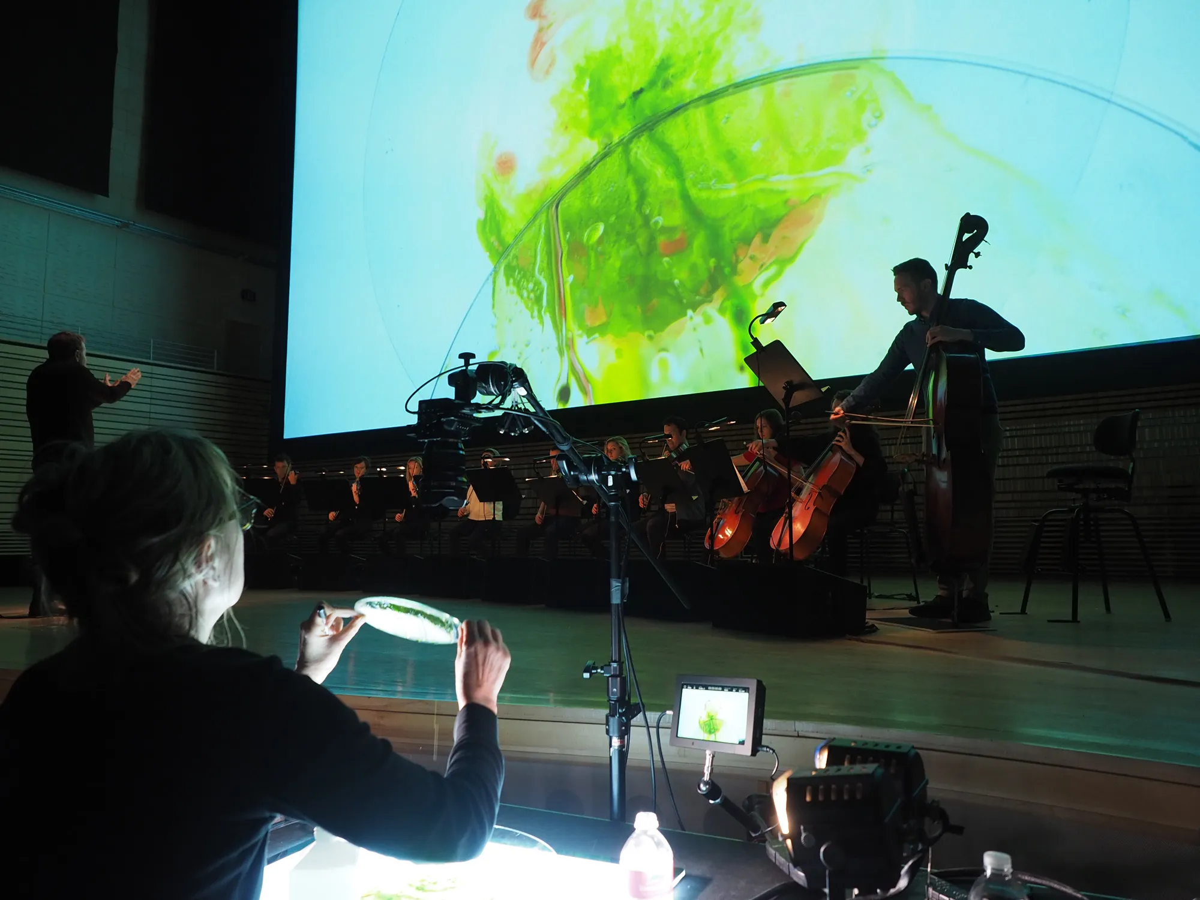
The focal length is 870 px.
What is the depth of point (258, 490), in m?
7.684
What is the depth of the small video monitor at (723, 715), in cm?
176.2
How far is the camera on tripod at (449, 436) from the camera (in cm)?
164.6
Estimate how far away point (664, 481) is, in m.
4.656
